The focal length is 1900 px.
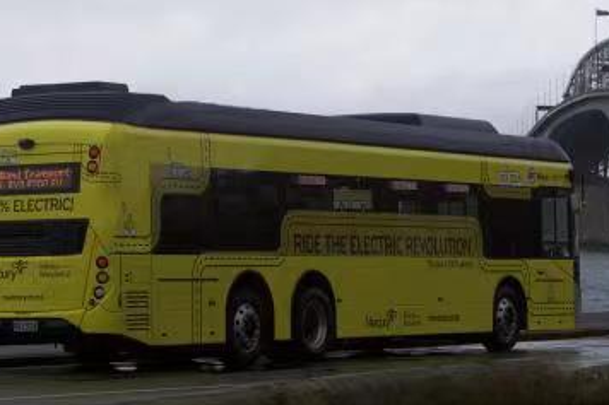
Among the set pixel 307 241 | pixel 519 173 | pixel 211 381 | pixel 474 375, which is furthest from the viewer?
pixel 519 173

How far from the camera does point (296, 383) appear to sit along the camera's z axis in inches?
579

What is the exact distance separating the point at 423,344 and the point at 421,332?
4.67 feet

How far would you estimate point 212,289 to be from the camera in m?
25.2

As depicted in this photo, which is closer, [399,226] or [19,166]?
[19,166]

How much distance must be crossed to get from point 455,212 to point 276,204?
4.75m

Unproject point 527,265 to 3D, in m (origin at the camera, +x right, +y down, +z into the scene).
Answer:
(3.77, 1.07, 32.02)

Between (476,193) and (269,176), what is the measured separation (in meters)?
5.52

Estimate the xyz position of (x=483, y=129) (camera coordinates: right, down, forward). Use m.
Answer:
(3.03, -1.25, 32.17)

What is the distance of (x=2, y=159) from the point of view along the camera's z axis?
24.6 m

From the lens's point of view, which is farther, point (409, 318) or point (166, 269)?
point (409, 318)

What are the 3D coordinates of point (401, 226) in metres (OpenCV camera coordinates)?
(1.47, 0.37, 28.94)

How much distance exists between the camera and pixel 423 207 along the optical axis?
29525 mm

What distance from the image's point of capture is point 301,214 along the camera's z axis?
26.9 meters

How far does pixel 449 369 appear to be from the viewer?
1633 centimetres

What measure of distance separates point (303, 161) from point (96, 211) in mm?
4224

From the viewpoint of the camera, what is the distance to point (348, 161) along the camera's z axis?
2799 centimetres

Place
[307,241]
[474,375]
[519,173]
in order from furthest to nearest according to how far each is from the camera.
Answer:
[519,173], [307,241], [474,375]

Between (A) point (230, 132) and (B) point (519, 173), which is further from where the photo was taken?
(B) point (519, 173)

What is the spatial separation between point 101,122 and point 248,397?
34.8 feet

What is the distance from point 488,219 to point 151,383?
9839 millimetres

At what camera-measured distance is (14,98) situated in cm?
2541

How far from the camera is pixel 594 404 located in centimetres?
1758
